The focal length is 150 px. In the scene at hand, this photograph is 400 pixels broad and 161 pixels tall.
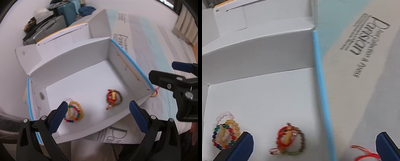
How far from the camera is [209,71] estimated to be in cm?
34.2

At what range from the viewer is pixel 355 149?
259mm

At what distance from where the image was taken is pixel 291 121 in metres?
0.31

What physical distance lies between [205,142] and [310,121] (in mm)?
284

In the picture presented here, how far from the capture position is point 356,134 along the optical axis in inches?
10.76

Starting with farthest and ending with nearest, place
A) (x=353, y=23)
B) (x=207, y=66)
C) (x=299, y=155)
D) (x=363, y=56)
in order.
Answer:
(x=353, y=23)
(x=363, y=56)
(x=207, y=66)
(x=299, y=155)

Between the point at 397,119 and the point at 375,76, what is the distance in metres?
0.11

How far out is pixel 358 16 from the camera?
0.46 m

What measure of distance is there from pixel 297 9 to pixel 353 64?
0.25 metres

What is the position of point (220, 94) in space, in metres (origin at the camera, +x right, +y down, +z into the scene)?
(-0.222, 0.033, 0.374)

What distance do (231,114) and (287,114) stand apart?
145mm

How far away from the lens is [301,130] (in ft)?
0.96

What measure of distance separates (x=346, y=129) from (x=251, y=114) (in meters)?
0.21

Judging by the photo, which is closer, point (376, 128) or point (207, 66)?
point (376, 128)

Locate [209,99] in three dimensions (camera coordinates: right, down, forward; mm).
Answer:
(-262, 49, 373)

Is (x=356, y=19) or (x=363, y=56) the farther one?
(x=356, y=19)

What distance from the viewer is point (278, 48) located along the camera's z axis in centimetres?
30.2

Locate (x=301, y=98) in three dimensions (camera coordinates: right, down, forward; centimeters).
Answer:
(0.0, 3.9, 32.8)

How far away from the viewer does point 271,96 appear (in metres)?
0.34

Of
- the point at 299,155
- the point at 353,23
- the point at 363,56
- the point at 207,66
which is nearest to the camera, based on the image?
the point at 299,155

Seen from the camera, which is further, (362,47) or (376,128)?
(362,47)

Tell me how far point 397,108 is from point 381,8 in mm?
394

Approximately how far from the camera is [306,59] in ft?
1.11
